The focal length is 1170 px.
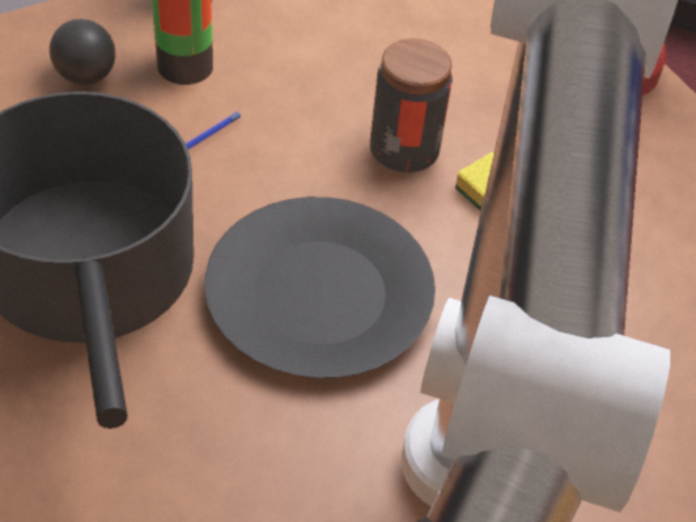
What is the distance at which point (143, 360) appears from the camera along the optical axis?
3.391 feet

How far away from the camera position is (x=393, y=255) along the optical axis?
43.88 inches

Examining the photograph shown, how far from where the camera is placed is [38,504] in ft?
3.082

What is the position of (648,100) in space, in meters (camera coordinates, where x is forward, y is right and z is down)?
(1.298, 0.335, -0.180)

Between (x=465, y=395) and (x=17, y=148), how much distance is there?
2.362 feet

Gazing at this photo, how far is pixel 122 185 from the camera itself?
3.801 feet

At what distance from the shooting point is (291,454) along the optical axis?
38.67 inches

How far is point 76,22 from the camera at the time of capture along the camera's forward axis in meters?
1.211

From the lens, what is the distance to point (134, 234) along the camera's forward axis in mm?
1119

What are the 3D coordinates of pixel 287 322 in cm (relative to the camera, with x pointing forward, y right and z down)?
(106.5, -5.5, 5.6)

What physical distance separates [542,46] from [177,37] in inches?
28.69

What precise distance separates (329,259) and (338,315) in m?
0.067

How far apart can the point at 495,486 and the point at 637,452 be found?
0.198 feet

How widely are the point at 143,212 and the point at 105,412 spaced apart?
34.2cm

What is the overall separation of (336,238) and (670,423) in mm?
357

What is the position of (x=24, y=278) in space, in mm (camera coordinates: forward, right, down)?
(975, -266, 14)

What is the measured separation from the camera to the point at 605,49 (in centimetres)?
53.1

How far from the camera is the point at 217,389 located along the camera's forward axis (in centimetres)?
101.9
